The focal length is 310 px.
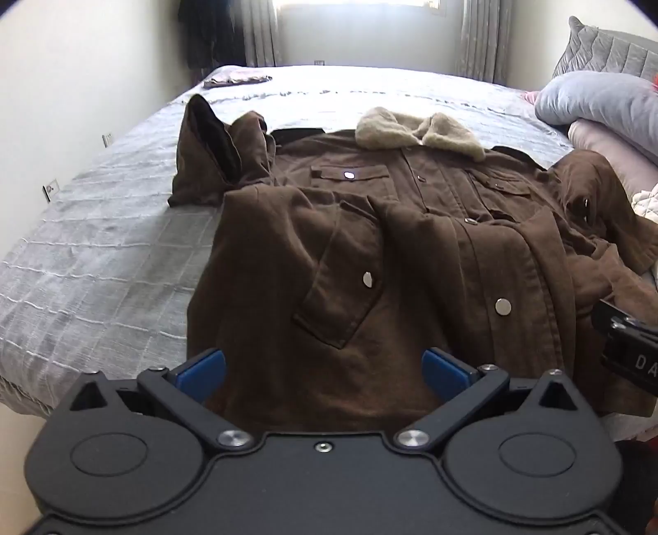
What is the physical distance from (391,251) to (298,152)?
317 millimetres

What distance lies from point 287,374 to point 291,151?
0.42 metres

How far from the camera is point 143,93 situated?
146.0cm

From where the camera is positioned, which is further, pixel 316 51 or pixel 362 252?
pixel 316 51

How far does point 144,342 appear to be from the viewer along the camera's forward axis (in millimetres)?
255

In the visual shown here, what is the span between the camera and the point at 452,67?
1.93 meters

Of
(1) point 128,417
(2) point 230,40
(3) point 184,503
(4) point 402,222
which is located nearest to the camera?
(3) point 184,503

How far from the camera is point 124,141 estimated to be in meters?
0.66

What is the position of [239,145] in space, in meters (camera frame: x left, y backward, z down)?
(0.123, -0.417, -0.199)

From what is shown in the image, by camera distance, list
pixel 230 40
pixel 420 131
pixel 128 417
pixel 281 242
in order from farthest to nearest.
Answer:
pixel 230 40
pixel 420 131
pixel 281 242
pixel 128 417

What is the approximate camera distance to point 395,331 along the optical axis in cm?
24.5

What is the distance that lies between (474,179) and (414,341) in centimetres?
34.9

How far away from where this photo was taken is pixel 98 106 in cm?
111.7

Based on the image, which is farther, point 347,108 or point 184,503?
point 347,108

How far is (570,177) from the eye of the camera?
38.3cm

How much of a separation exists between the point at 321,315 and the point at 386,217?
125mm

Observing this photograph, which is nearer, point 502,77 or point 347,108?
point 347,108

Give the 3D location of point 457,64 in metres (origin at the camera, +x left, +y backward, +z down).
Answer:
(-1.095, -1.854, -1.729)

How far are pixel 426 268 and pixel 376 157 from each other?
0.31m

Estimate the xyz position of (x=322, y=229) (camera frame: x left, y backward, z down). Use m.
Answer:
(0.000, -0.267, -0.042)

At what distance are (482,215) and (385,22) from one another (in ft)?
7.91

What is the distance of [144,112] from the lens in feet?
5.03

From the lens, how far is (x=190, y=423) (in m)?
0.06
